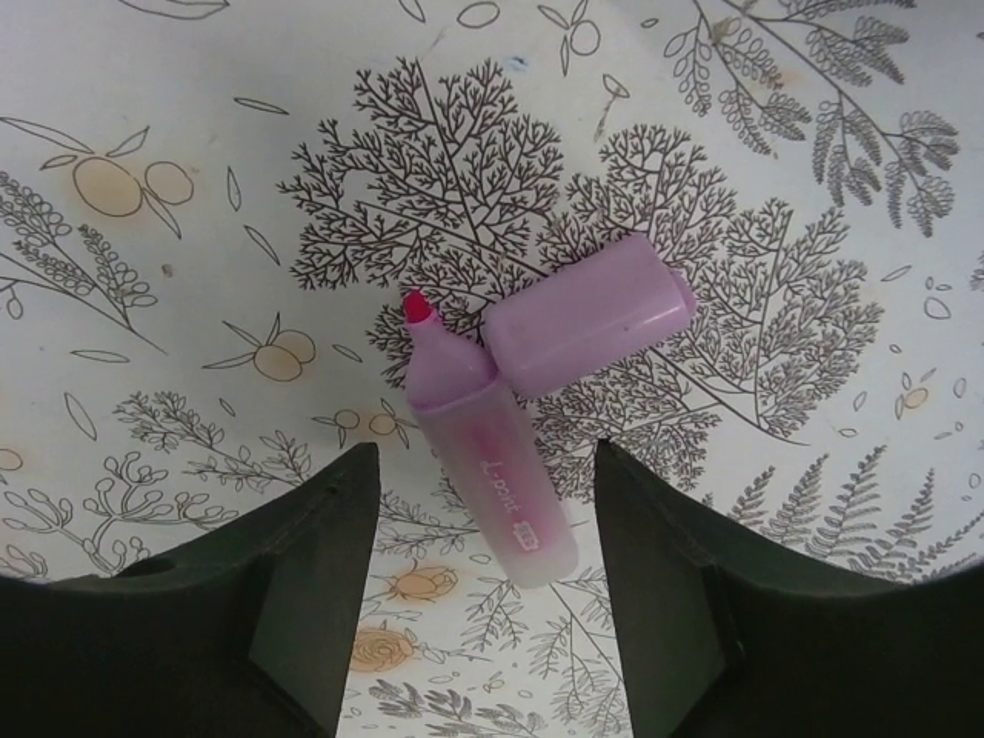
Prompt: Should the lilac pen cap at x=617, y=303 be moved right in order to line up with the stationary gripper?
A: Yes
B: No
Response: B

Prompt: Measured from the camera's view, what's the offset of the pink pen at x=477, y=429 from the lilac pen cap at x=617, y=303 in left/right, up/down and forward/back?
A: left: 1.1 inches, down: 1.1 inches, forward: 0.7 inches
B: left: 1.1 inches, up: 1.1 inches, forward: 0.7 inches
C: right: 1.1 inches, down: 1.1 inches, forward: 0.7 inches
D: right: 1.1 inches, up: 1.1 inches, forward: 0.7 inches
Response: A

